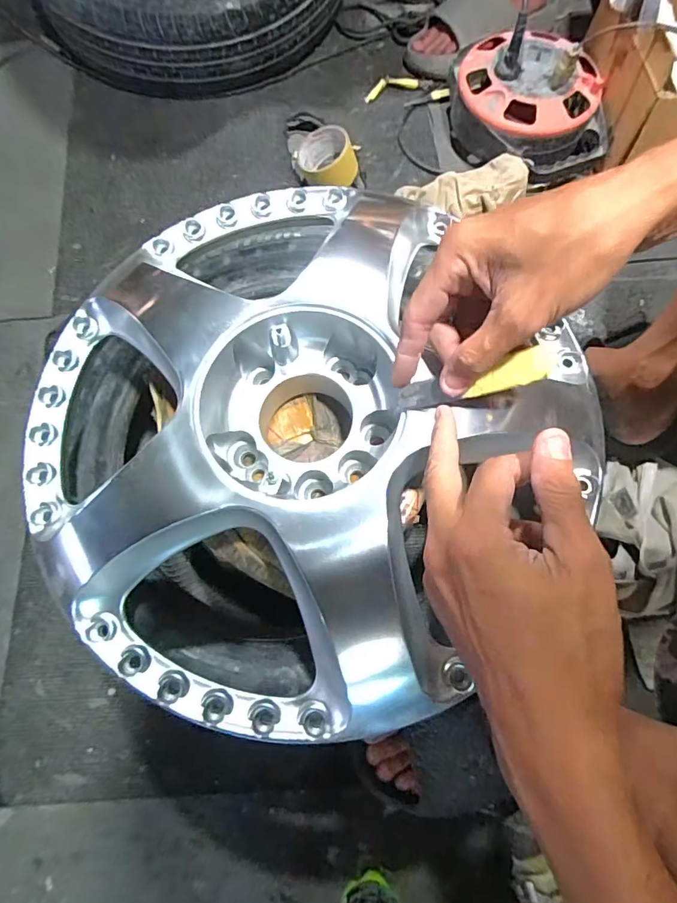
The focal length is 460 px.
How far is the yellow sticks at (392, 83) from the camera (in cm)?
78.9
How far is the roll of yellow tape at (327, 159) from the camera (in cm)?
72.3
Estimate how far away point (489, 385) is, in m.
0.29
